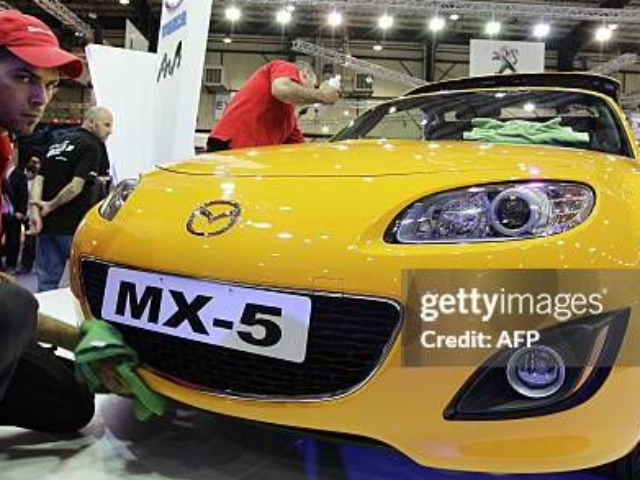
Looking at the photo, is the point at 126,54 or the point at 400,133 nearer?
the point at 400,133

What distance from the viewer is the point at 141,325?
1.42m

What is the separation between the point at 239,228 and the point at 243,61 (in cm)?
1976

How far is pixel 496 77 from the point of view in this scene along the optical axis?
2681 mm

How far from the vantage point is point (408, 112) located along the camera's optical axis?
8.33ft

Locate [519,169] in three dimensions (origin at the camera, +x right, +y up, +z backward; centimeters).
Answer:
(41, 15, -137)

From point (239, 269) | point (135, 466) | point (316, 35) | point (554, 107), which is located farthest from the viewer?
point (316, 35)

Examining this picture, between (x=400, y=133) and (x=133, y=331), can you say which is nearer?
(x=133, y=331)

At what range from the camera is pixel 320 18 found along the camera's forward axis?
18009 mm

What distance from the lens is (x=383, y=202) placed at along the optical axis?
1301 millimetres

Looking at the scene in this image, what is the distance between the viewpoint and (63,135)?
395 centimetres

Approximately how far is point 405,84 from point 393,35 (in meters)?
1.95

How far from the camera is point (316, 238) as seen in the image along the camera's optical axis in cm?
125

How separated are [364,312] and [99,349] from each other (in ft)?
1.98

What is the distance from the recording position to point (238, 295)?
1.29 m

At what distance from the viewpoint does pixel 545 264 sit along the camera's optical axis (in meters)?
1.19

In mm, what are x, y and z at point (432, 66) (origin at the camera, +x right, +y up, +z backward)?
(3332, 5128, -19357)

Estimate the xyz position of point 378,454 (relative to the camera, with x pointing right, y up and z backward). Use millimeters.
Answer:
(147, -536, -1691)

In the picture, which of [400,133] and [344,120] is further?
[344,120]

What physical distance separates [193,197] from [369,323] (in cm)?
52

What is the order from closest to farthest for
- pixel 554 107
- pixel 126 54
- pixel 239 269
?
pixel 239 269 < pixel 554 107 < pixel 126 54

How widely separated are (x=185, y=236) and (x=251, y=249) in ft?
0.57

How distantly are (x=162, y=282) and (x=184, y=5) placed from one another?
3.03 meters
